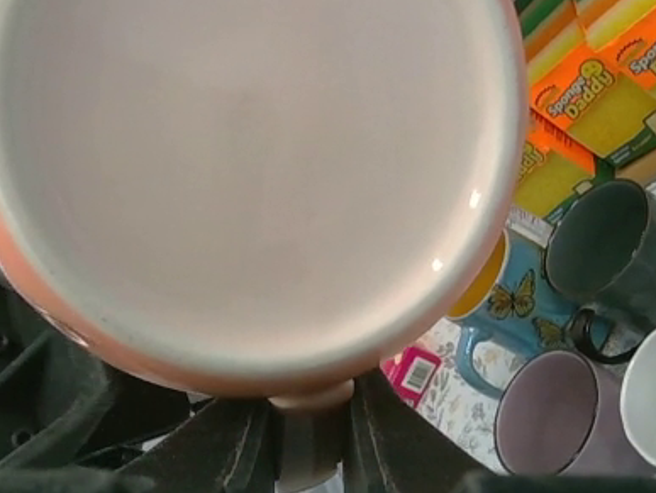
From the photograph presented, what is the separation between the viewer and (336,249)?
0.293ft

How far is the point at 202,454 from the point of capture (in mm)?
84

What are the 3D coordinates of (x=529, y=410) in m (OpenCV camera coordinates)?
(0.137, 0.112, 0.449)

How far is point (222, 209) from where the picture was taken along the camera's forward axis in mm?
85

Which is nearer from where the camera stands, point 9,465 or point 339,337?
point 339,337

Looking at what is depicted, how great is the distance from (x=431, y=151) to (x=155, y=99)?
1.43 inches

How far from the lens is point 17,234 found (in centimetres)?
7.8

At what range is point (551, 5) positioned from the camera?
527 mm

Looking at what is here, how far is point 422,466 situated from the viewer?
3.16 inches

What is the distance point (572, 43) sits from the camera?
50.5 centimetres

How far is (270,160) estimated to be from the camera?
8.6cm

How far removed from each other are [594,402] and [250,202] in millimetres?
378

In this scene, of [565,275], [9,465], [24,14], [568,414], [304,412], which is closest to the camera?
[24,14]

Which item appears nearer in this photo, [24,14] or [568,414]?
[24,14]

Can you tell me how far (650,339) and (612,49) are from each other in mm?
217

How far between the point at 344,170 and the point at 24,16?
4.2cm

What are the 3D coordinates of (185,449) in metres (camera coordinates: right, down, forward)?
(-0.019, 0.027, 0.086)

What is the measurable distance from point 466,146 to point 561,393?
387mm

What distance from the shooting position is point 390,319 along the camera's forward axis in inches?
3.56

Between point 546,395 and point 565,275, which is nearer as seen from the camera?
point 546,395

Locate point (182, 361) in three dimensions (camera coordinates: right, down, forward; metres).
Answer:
(-0.019, 0.015, 0.085)

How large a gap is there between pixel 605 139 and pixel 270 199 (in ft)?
1.743

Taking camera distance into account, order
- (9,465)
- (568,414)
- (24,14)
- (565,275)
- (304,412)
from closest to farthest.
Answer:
(24,14) → (304,412) → (9,465) → (568,414) → (565,275)
